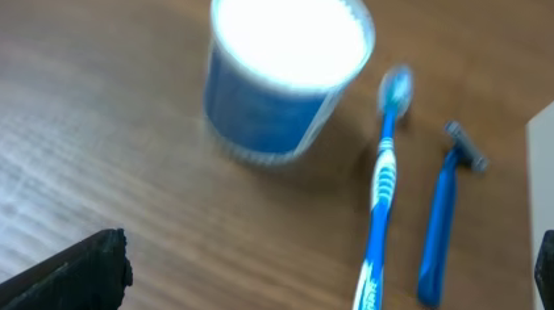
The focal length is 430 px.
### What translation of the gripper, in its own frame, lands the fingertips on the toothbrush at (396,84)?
right: 4.2cm, down: 4.7cm, forward: 19.8cm

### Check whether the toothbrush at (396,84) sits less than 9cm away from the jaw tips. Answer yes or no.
no

